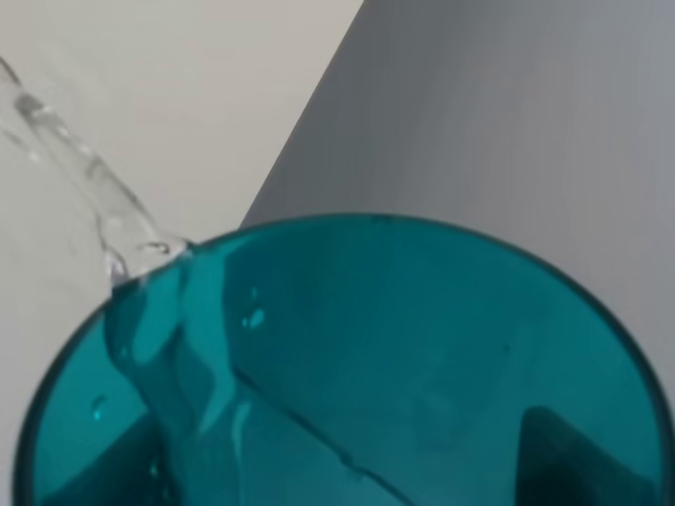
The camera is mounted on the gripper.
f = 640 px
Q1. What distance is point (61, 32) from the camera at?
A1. 9.2 in

